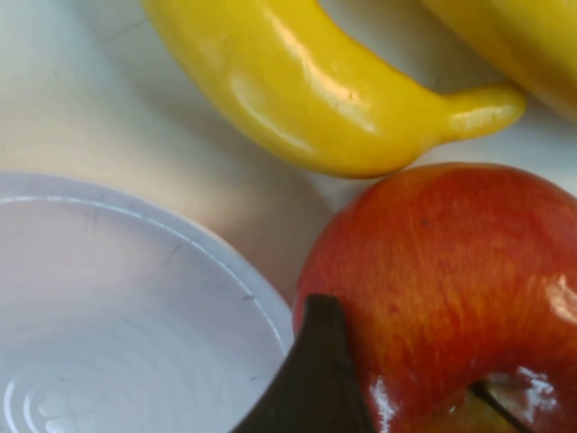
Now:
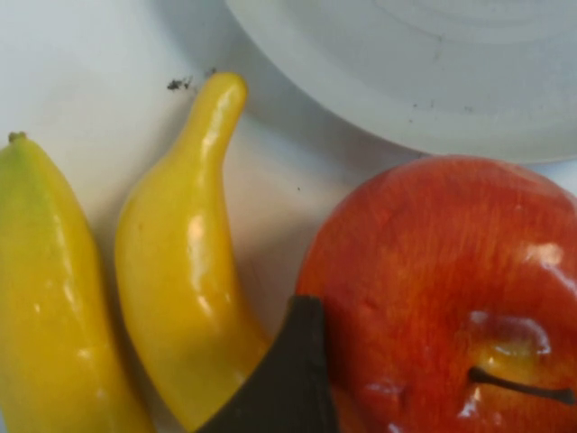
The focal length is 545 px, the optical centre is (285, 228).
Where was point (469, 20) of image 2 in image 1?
out of view
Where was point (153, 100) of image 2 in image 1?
out of view
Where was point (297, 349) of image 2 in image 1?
on the gripper
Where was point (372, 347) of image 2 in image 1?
moved
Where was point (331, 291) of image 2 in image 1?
moved
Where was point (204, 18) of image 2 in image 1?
out of view
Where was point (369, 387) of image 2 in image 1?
moved
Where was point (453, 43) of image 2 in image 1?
out of view
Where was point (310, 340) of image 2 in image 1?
on the gripper
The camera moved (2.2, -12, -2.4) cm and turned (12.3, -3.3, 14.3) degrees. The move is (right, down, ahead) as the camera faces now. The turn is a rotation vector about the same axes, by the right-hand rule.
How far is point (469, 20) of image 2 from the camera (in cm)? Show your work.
Match in image 1: out of view, so can't triangulate
Depth ~ 16.8 cm
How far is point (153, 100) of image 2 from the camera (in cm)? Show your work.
Match in image 1: out of view, so can't triangulate
Depth ~ 17.5 cm
